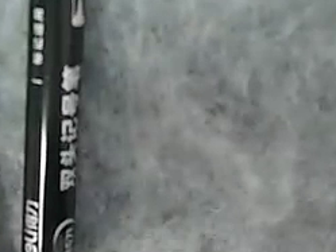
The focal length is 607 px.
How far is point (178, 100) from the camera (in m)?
0.120
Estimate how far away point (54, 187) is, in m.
0.120
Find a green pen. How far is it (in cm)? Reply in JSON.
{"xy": [50, 171], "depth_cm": 11.9}
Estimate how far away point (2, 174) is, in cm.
12.6
